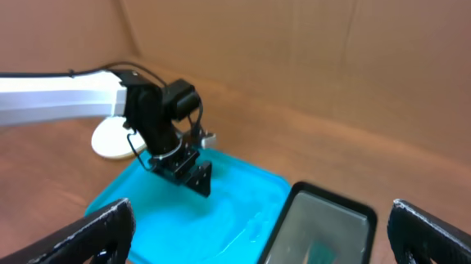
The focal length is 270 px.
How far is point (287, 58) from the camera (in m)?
0.76
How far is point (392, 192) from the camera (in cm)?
62.1
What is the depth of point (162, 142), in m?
0.48
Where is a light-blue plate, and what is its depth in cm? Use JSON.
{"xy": [195, 230], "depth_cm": 57.4}
